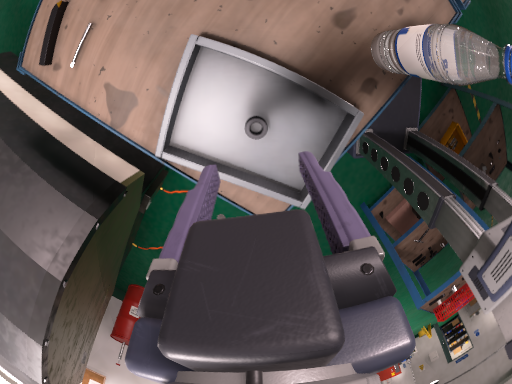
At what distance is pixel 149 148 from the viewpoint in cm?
28.9

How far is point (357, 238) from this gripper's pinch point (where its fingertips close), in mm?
106

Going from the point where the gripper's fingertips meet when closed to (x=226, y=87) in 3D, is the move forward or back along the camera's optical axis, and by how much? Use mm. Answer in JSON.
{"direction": "forward", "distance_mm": 76}

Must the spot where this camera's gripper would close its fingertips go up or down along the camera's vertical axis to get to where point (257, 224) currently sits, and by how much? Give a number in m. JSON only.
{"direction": "down", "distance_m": 0.028}

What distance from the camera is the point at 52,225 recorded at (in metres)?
0.24

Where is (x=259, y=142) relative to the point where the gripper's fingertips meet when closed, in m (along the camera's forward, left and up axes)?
(0.119, -0.003, 0.049)

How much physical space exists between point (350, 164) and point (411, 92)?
680 mm

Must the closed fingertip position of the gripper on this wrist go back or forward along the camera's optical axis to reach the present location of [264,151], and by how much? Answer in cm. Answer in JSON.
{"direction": "forward", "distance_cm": 12.6}

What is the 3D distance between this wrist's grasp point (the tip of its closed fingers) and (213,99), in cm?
14.4

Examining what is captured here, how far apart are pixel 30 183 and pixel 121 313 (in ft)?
8.37

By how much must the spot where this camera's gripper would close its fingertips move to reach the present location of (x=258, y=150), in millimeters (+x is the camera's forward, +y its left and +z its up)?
(125, -2, 39)

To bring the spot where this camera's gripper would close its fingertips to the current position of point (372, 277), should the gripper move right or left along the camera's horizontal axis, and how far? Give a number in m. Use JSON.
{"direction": "right", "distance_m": 0.033}

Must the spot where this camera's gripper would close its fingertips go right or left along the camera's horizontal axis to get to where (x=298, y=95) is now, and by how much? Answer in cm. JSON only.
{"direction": "right", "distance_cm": 5.4}

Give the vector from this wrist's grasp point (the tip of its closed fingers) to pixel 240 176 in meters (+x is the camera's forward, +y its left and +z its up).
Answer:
(0.128, 0.024, 0.002)

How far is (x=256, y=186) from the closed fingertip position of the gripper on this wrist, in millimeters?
128

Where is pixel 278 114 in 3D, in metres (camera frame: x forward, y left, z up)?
(0.265, -0.030, 0.104)

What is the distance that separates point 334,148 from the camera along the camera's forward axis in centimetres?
27.0

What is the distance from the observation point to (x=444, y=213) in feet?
1.47

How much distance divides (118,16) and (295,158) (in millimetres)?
349

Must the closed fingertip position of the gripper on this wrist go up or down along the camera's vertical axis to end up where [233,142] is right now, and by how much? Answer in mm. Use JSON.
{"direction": "up", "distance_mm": 50}
